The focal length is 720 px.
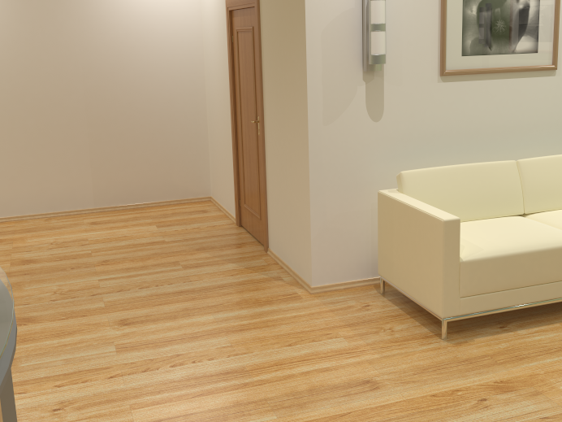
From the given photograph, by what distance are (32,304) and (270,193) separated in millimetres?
1987

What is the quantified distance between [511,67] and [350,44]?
1291 millimetres

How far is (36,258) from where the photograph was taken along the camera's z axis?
6185 mm

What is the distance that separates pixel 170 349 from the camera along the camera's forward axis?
4316 mm

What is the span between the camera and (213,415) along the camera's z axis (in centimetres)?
355

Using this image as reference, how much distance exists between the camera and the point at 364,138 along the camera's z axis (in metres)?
5.00

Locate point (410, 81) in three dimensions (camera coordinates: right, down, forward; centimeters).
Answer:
(91, -91, 501)

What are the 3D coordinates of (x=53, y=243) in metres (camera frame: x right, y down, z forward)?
(-2.07, 0.29, 6.61)

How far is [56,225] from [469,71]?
14.2 feet

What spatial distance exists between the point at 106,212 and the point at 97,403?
4191mm

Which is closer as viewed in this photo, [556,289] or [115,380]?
[115,380]

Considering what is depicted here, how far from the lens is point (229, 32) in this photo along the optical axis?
652cm

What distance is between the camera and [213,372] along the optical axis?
3999 mm

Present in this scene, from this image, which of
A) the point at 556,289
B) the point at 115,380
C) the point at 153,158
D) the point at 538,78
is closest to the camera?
the point at 115,380

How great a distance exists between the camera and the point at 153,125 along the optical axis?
7.71 meters

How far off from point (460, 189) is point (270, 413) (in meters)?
2.16

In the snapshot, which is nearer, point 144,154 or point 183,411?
point 183,411

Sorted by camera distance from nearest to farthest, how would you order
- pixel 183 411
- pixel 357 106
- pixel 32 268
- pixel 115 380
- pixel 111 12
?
pixel 183 411, pixel 115 380, pixel 357 106, pixel 32 268, pixel 111 12

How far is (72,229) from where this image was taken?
23.2 feet

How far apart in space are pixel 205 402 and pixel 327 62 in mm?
2357

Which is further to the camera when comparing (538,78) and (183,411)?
(538,78)

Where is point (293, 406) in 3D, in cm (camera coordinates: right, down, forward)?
(6, 97, 361)

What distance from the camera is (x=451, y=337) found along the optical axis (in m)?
4.34
